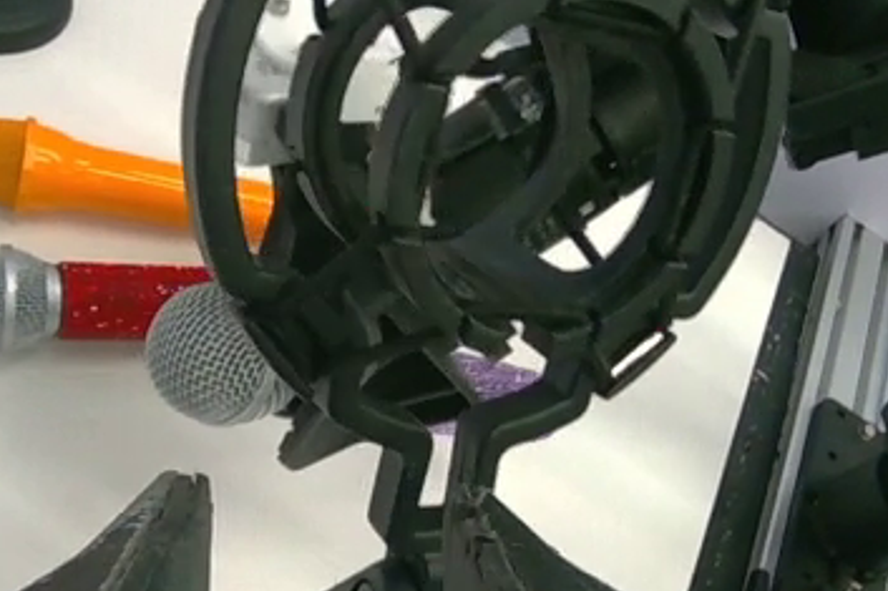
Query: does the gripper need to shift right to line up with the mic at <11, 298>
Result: no
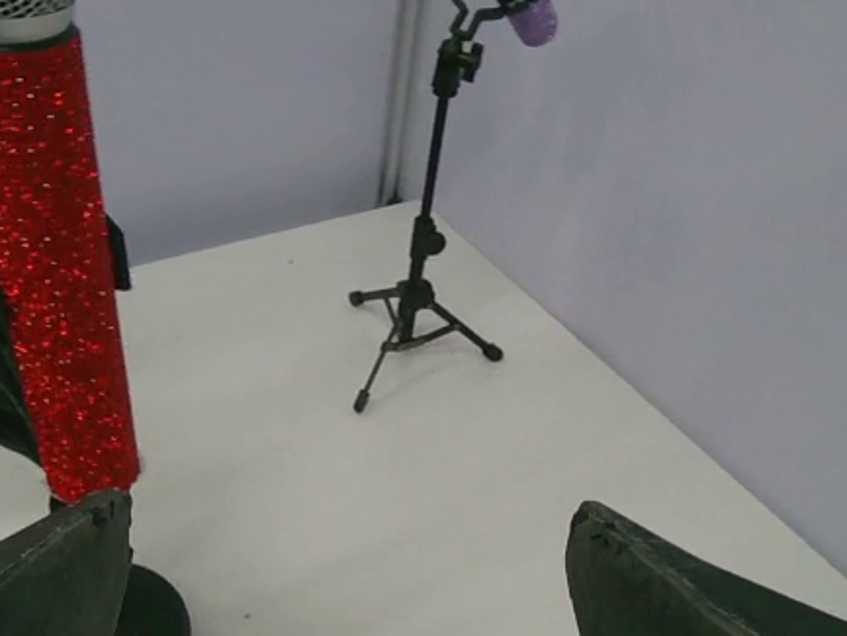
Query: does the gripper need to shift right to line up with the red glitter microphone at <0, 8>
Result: no
